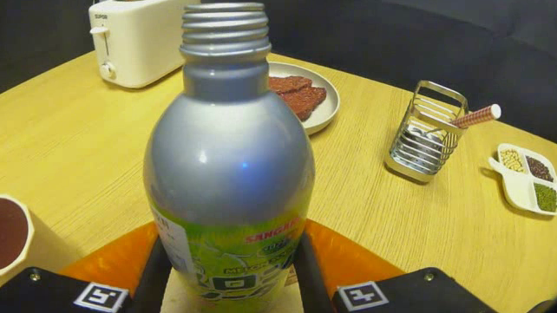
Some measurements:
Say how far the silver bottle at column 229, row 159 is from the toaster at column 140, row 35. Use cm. 40.4 cm
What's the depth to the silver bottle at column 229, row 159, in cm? 7.8 cm
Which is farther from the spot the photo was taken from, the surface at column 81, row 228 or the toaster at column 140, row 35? the toaster at column 140, row 35
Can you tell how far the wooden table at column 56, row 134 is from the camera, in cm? 30.7 cm
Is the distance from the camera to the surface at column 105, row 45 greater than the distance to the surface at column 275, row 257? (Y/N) Y
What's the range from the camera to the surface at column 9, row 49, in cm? 50.9 cm
